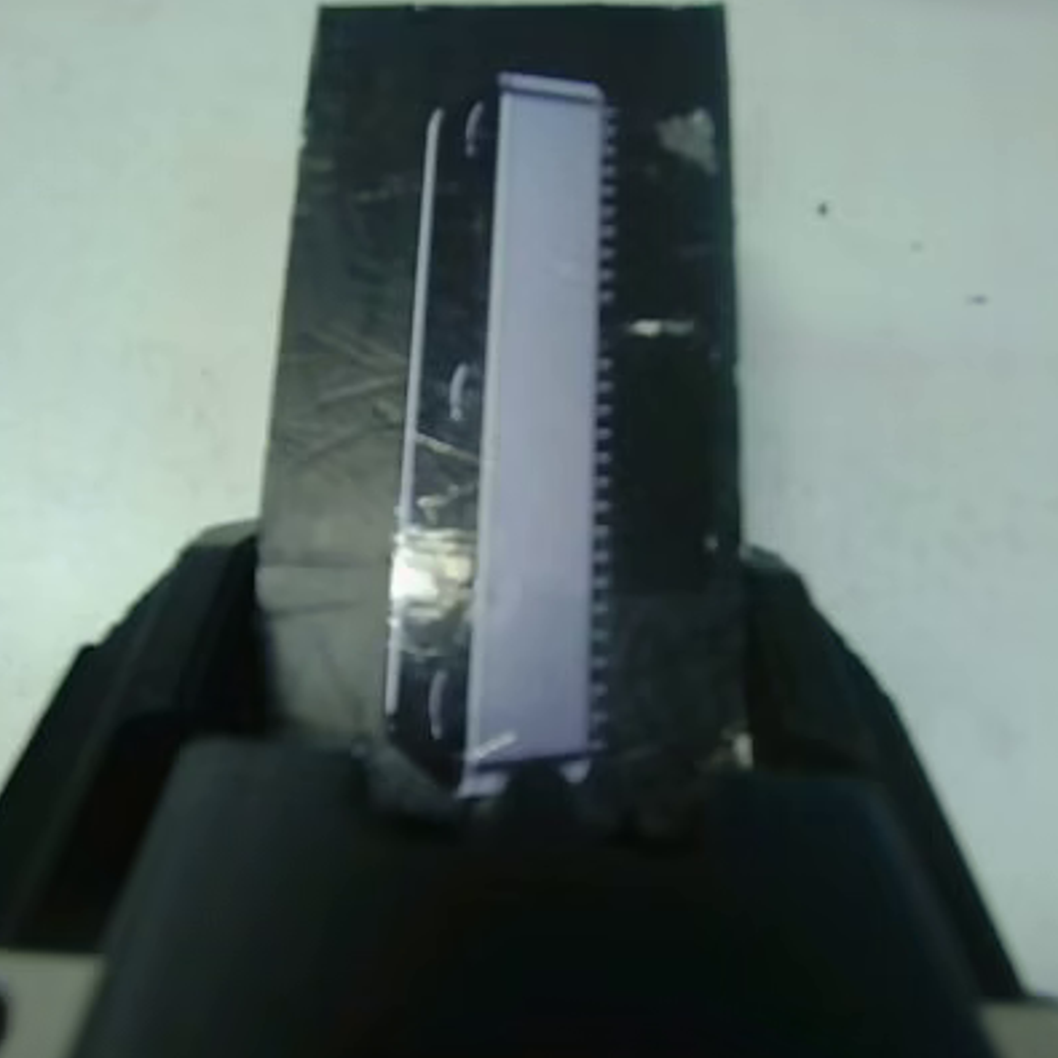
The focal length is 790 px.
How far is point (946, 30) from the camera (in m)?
0.154
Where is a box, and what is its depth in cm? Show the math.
Position in the image: (502, 518)
Edges: (275, 416), (735, 410)
Size in pixels = √((735 − 275)² + (416 − 410)²) = 460 px
True size ≈ 5.5 cm
Depth = focal length × true size / size in pixels = 790 × 5.5 / 460 = 9.4 cm
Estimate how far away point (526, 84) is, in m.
0.104
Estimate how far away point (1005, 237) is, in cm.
14.7
